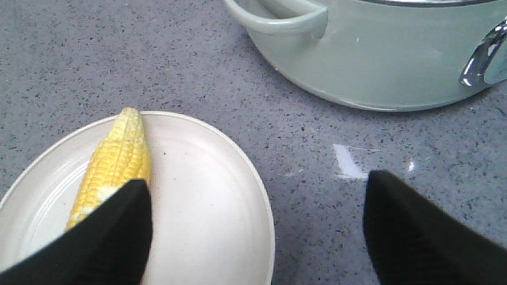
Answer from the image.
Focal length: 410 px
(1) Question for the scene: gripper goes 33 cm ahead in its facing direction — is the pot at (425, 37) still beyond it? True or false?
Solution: False
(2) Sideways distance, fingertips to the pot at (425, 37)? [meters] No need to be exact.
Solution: Right: 0.10 m
